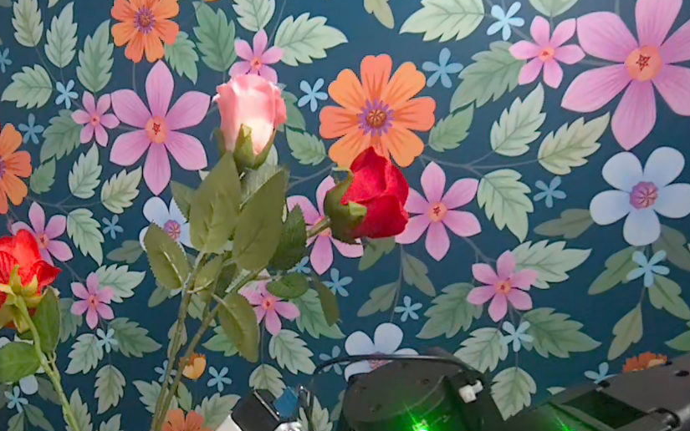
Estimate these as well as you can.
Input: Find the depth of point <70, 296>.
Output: 70.0 cm
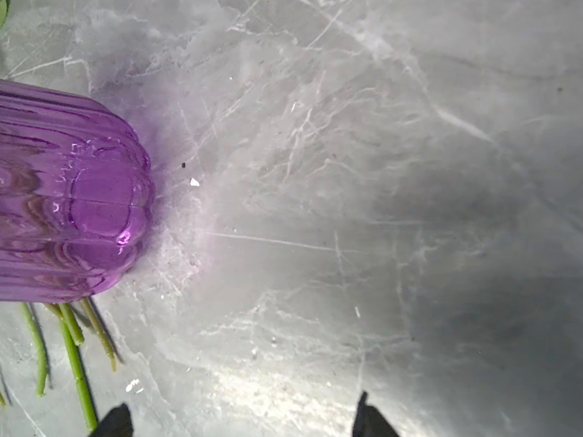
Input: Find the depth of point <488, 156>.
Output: 13.8 cm
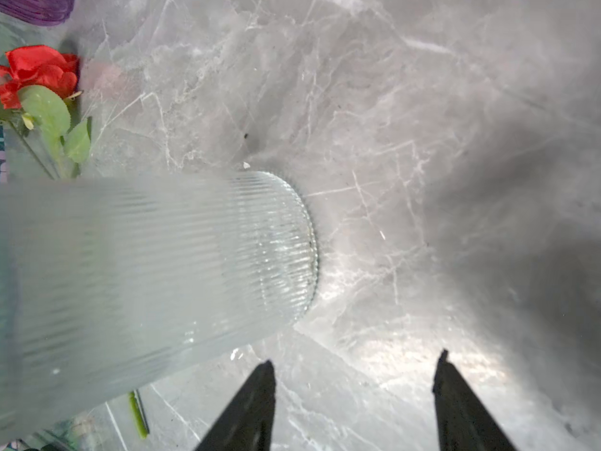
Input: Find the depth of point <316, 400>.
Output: 17.8 cm
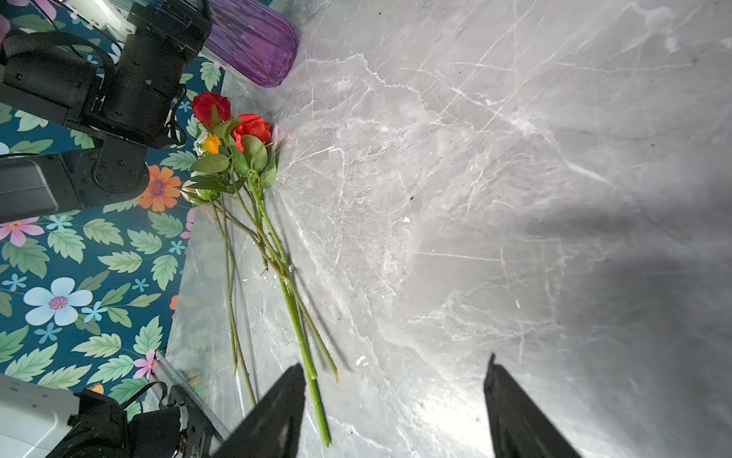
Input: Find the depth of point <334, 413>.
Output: 24.6 cm
